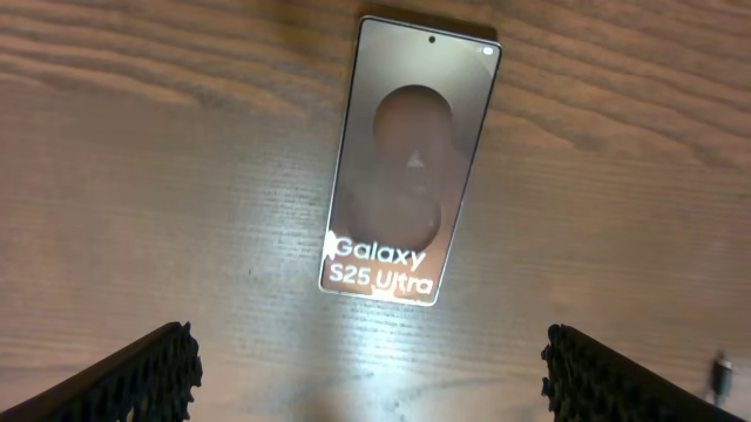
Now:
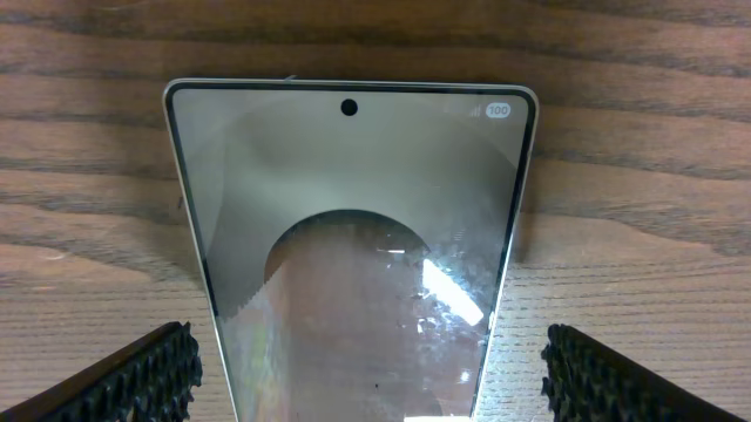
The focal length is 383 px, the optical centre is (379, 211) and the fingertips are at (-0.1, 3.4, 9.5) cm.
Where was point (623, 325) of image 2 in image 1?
[533, 185]
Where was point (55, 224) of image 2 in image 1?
[276, 77]
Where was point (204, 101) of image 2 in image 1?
[376, 27]
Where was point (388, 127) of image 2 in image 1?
[445, 51]
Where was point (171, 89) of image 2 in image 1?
[363, 19]
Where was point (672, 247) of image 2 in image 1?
[556, 141]
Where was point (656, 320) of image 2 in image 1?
[549, 184]
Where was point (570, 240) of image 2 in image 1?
[509, 128]
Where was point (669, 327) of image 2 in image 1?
[555, 190]
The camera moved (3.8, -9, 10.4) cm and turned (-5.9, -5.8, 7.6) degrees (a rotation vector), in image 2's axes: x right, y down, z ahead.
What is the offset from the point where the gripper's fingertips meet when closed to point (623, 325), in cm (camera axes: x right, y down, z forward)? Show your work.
Same point in image 1: (533, 185)
Lens distortion: small
With the camera's turn undone = (533, 185) rotated by (5.9, 5.8, -7.6) degrees = (575, 119)
Disparity in y = 119 - 325 = -206 px
Pixels from centre = 119 - 211 = -92 px
Depth = (focal length * move down - pixels from centre * move ahead) / disparity = (383 * (-9) - (-92) * 10.4) / (-206) = (-3447 - (-956.8)) / (-206) = -2490.2 / (-206) = 12.1 cm
Right of the camera = (x - centre x) * depth / focal length = (623 - 379) * 12.1 / 383 = 7.7 cm
Down from the camera = (y - centre y) * depth / focal length = (325 - 211) * 12.1 / 383 = 3.6 cm
Offset = (right, down, depth) - fingertips = (7.7, 3.6, 12.1) - (-0.1, 3.4, 9.5) = (7.8, 0.2, 2.6) cm
Would closing now pinch that exact spot? no
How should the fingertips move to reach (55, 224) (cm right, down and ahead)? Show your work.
Same point in image 1: (276, 77)
Lens distortion: small
With the camera's turn undone = (276, 77) rotated by (5.9, 5.8, -7.6) degrees = (294, 48)
Disparity in x = 294 - 55 = 239 px
Pixels from centre = 294 - 379 = -85 px
Depth = (focal length * move right - pixels from centre * move ahead) / disparity = (383 * 3.8 - (-85) * 10.4) / 239 = (1455.4 - (-884)) / 239 = 2339.4 / 239 = 9.8 cm
Right of the camera = (x - centre x) * depth / focal length = (55 - 379) * 9.8 / 383 = -8.3 cm
Down from the camera = (y - centre y) * depth / focal length = (224 - 211) * 9.8 / 383 = 0.3 cm
Offset = (right, down, depth) - fingertips = (-8.3, 0.3, 9.8) - (-0.1, 3.4, 9.5) = (-8.2, -3.1, 0.3) cm
Would closing now pinch that exact spot? no
